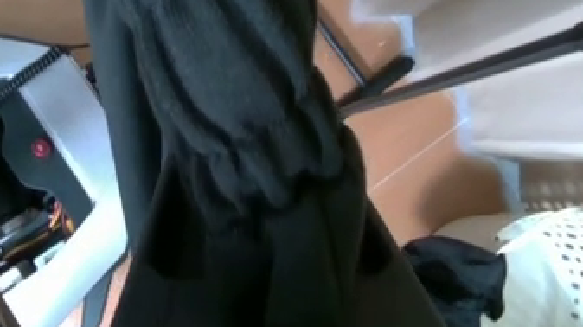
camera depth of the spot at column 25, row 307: 90.2 centimeters
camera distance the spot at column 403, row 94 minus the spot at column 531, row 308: -48.7 centimeters
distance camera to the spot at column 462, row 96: 134.0 centimeters
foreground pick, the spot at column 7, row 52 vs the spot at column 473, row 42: the spot at column 7, row 52
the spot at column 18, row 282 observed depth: 94.2 centimeters
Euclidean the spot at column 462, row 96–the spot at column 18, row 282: 102.4 centimeters
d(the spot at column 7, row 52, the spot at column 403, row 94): 65.6 centimeters
